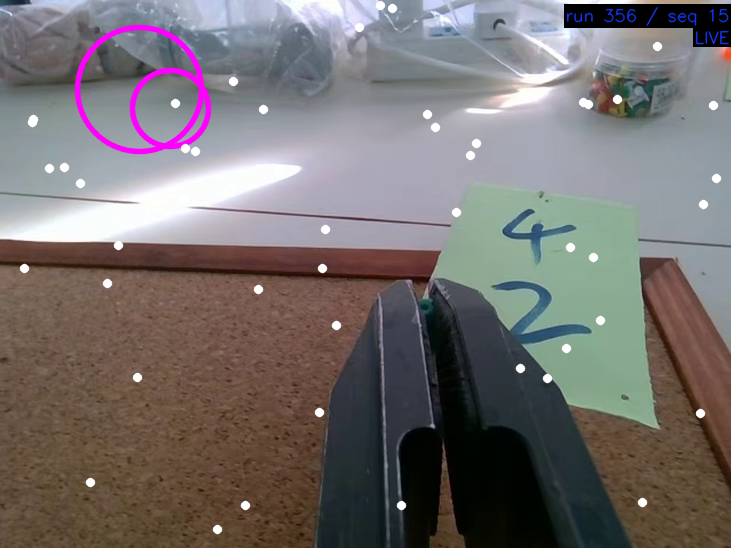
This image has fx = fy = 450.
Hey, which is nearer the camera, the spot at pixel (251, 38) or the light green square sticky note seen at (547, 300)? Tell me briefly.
The light green square sticky note seen at (547, 300).

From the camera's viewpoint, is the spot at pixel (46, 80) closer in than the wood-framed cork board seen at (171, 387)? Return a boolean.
False

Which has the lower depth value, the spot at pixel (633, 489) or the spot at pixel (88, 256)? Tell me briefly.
Looks like the spot at pixel (633, 489).

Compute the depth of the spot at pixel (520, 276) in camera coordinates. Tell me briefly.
Close to 6.0 inches.

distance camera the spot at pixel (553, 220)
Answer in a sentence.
Its depth is about 7.1 inches.

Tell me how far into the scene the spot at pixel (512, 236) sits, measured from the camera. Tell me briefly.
Estimated at 6.8 inches.

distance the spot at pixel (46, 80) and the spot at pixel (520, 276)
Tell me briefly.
About 23.0 inches, straight-line.

